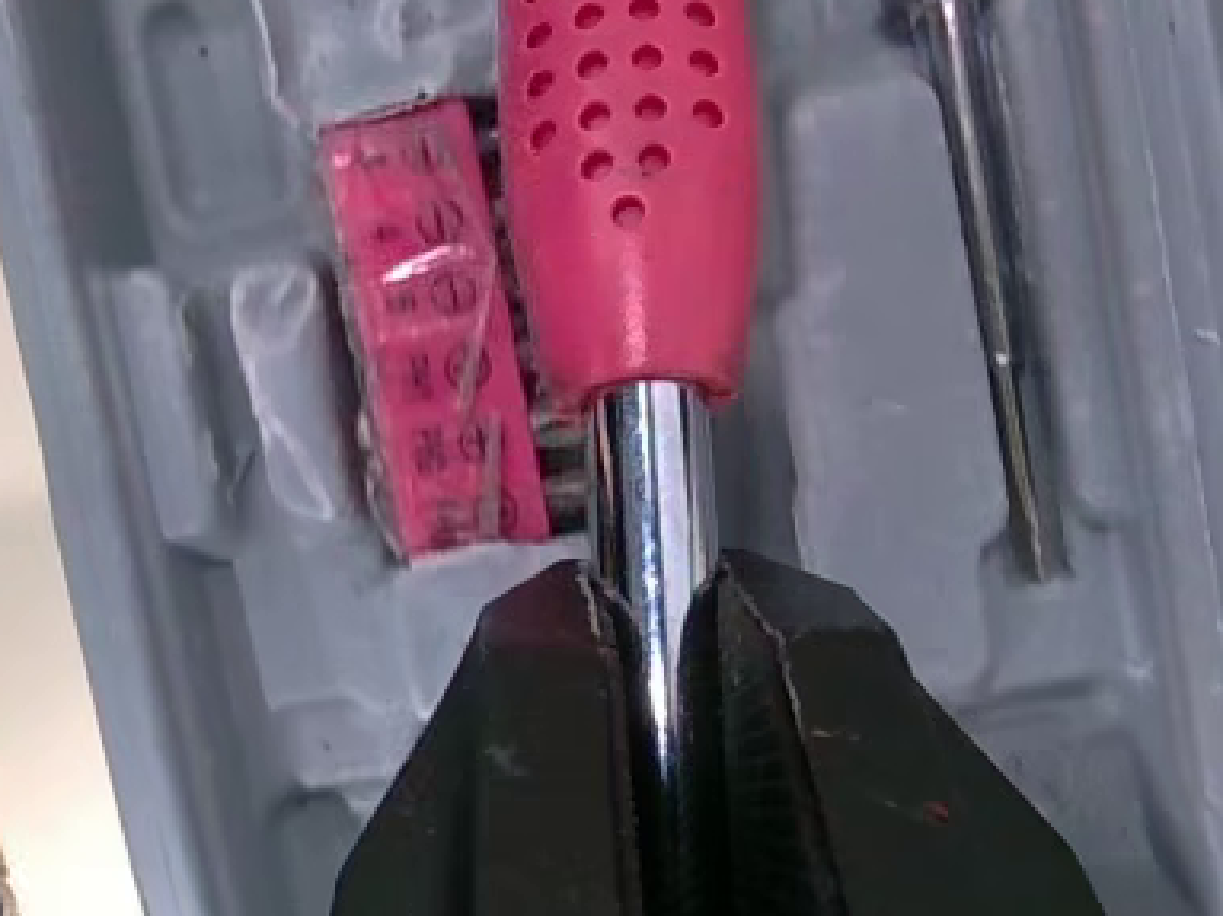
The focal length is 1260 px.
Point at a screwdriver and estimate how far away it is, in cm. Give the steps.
Pixel: (627, 55)
Edge pixels: (542, 365), (743, 357)
Size in the image = √((743 − 542)² + (365 − 357)²) = 201 px
Actual size ≈ 1.7 cm
Distance = focal length × actual size ÷ size in the image = 1260 × 1.7 ÷ 201 = 10.7 cm
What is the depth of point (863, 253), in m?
0.12
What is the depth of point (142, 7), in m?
0.14
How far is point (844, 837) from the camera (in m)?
0.06
